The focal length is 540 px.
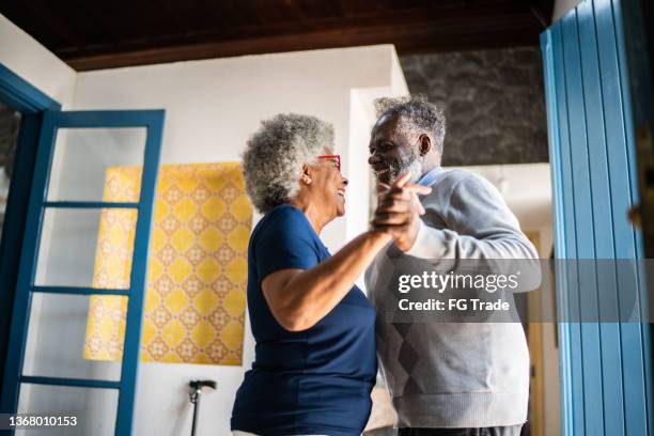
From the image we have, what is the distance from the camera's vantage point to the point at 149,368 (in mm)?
2855

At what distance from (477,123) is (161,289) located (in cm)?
273

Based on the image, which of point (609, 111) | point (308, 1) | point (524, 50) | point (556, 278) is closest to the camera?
point (609, 111)

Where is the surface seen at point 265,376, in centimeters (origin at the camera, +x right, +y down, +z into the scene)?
(-13, 34, 117)

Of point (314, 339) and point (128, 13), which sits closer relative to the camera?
point (314, 339)

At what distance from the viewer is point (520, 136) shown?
4.25 metres

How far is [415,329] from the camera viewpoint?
1201 millimetres

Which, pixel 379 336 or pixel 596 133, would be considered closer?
pixel 379 336

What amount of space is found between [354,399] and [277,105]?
212 centimetres

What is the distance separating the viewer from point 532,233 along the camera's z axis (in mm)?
6172

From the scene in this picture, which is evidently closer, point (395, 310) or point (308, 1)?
point (395, 310)

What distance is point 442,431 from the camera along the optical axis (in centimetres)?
115

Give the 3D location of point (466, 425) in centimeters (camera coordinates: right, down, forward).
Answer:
(29, 44, 113)

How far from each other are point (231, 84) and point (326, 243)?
110 cm

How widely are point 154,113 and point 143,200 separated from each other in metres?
0.49

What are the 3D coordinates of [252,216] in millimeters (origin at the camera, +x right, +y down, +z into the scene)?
(-408, -9, 2969)

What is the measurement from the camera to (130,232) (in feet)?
10.0

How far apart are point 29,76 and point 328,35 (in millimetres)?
1646

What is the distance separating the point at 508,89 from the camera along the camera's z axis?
13.9 ft

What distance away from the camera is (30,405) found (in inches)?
113

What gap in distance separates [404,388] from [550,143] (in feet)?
4.56

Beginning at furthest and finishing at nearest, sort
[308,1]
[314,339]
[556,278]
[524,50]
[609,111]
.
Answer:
[524,50] > [308,1] > [556,278] > [609,111] > [314,339]

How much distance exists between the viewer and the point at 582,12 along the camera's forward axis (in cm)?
192
